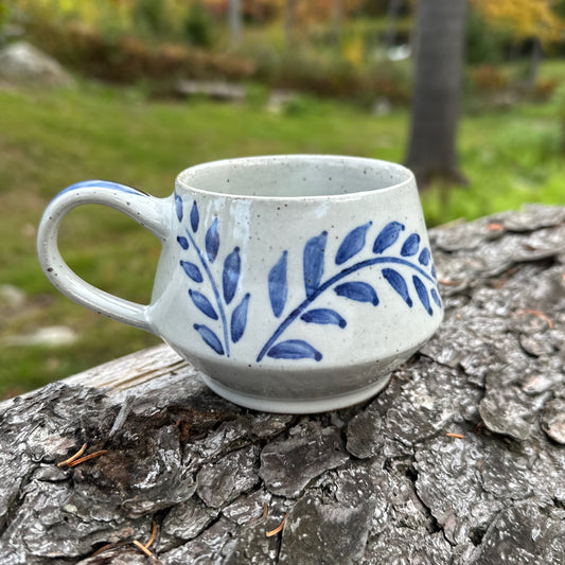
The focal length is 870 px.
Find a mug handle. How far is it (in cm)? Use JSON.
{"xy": [68, 277], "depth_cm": 30.2}
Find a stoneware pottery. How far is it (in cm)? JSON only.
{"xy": [277, 276], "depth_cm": 27.4}
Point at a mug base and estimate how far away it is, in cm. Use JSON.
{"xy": [296, 403], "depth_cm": 30.1}
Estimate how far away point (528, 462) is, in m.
0.307
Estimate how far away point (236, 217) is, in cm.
27.5
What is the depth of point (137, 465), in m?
0.284
